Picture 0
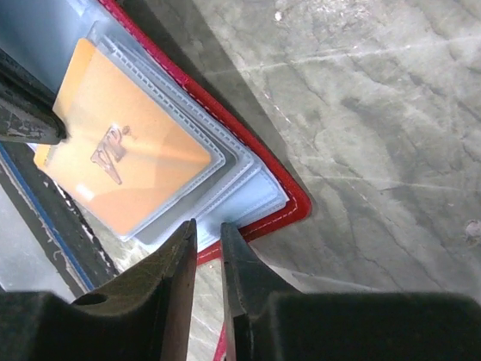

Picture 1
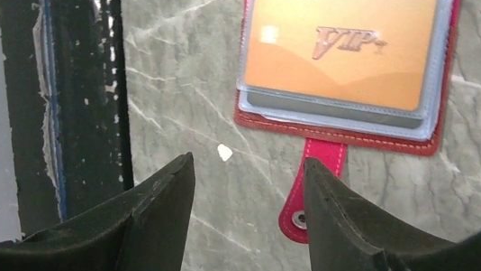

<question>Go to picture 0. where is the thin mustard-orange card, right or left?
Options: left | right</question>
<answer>left</answer>
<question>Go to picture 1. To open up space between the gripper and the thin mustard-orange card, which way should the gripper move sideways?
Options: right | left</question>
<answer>left</answer>
